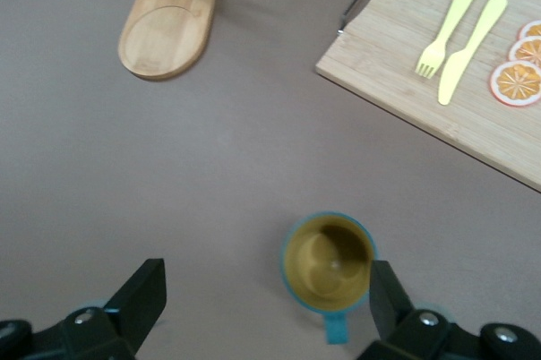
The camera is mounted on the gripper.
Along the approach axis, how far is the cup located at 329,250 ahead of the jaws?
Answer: About 15.2 cm.
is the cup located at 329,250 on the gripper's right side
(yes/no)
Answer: Yes.
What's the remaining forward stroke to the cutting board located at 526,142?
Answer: About 22.1 cm.
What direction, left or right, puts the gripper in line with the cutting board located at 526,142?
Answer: Right.
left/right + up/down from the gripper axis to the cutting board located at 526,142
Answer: Right: 27.1 cm; up: 5.0 cm.
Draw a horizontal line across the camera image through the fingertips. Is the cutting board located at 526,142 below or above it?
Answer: Above.
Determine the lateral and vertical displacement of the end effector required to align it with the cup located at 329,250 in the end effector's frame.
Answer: Right: 4.7 cm; down: 4.5 cm.
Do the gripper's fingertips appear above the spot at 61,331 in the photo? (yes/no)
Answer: Yes.
